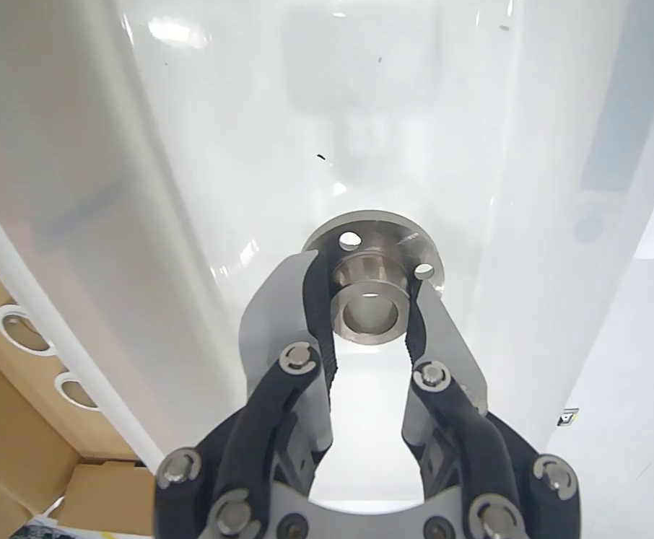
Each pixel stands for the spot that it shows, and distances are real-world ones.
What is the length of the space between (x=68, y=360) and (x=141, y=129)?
0.115 m

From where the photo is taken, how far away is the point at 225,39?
158 millimetres

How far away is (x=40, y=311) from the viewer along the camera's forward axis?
0.437ft

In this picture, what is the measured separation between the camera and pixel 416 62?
0.504 feet

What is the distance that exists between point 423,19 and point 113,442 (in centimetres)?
44.3

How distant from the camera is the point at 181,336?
0.229 m

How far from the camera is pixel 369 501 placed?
40.7 cm

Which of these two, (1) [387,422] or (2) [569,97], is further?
(1) [387,422]

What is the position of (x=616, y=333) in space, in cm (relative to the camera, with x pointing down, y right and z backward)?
(21.1, 96.4, -102.5)

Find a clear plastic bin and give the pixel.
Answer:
(419, 85)

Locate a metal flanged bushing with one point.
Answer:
(367, 314)

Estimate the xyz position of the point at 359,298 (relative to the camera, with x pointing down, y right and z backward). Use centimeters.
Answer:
(1.1, 1.2, -12.8)

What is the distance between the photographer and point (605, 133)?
0.155 meters

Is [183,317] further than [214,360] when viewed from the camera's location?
No

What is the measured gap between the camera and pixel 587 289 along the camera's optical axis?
20.3 centimetres

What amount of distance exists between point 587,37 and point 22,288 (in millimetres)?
246

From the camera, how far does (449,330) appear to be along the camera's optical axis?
0.329 feet

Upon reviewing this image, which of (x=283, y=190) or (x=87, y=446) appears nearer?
(x=283, y=190)

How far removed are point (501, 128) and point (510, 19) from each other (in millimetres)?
45
